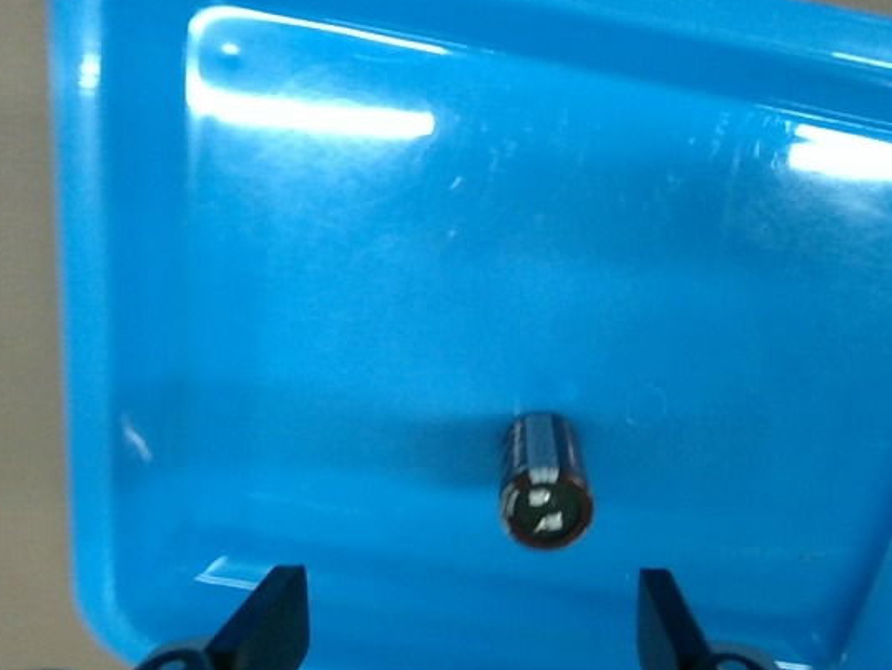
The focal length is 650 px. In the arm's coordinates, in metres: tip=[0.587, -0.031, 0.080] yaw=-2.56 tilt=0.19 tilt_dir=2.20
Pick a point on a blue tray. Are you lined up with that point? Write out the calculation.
Blue tray: pixel (308, 295)
Spot straight below the gripper: (482, 466)
Gap right in the picture ≈ -0.060 m
Gap up in the picture ≈ 0.068 m
Picture right, in the arm's axes = (cos(yaw), sin(yaw)) = (cos(-2.56), sin(-2.56)) = (-0.836, -0.549)
Picture up, in the arm's axes = (-sin(yaw), cos(yaw)) = (0.549, -0.836)
Move = gap right × picture right + gap up × picture up = -0.060 × (-0.836, -0.549) + 0.068 × (0.549, -0.836) = (0.087, -0.024) m
Target = tip + move = (0.587, -0.031) + (0.087, -0.024) = (0.674, -0.055) m
Length of the move = √(0.087² + (-0.024)²) = 0.090 m
Lined up (within 0.02 m)? 0.090 ≥ 0.02, so no
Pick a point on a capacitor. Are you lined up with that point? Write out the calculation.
Capacitor: pixel (545, 481)
Spot straight below the gripper: (482, 466)
Gap right in the picture ≈ 0.021 m
Gap up in the picture ≈ 0.016 m (measured parallel to the ground, though from here the point appears below the landing spot)
Picture right, in the arm's axes = (cos(yaw), sin(yaw)) = (cos(-2.56), sin(-2.56)) = (-0.836, -0.549)
Picture up, in the arm's axes = (-sin(yaw), cos(yaw)) = (0.549, -0.836)
Move = gap right × picture right + gap up × picture up = 0.021 × (-0.836, -0.549) + 0.016 × (0.549, -0.836) = (-0.009, -0.025) m
Target = tip + move = (0.587, -0.031) + (-0.009, -0.025) = (0.578, -0.056) m
Length of the move = √((-0.009)² + (-0.025)²) = 0.027 m
Lined up (within 0.02 m)? 0.027 ≥ 0.02, so no
